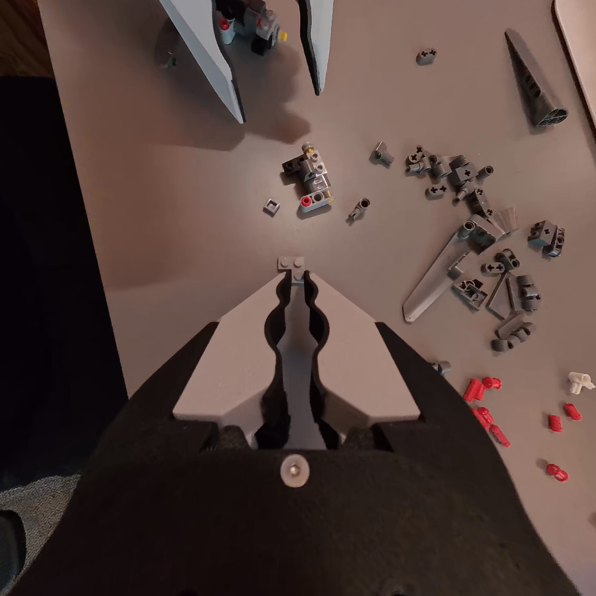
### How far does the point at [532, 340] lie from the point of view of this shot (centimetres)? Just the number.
18.0

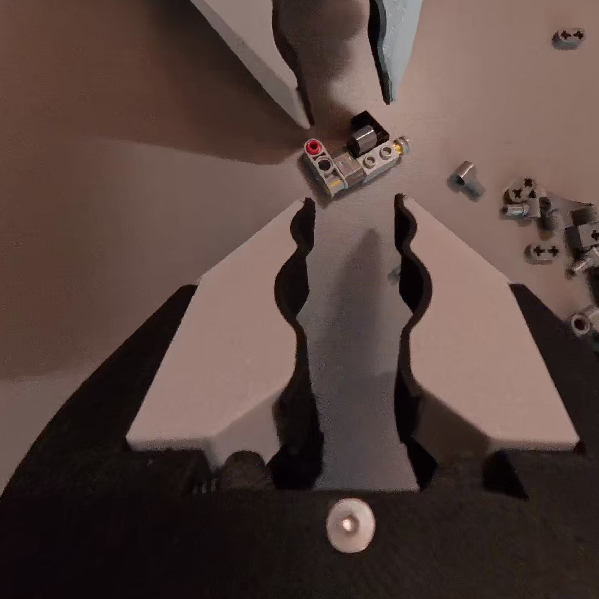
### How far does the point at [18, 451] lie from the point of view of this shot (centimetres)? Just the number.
15.8

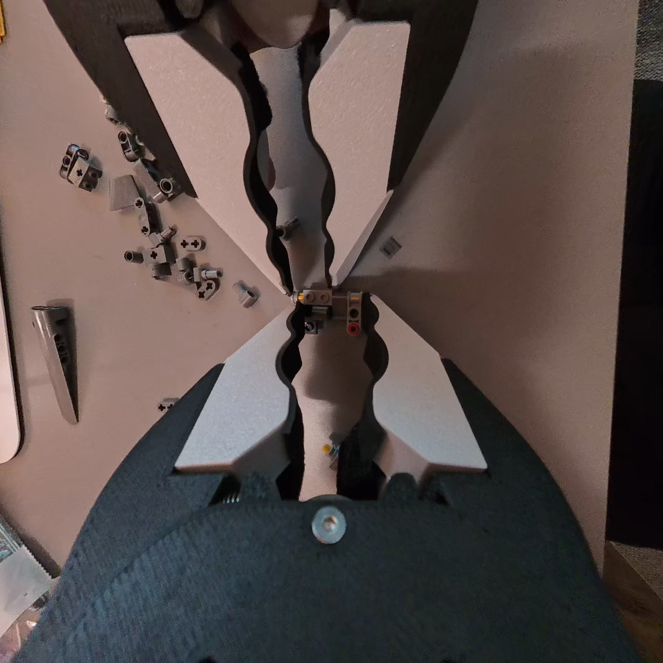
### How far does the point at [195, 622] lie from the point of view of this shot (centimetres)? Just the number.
3.9

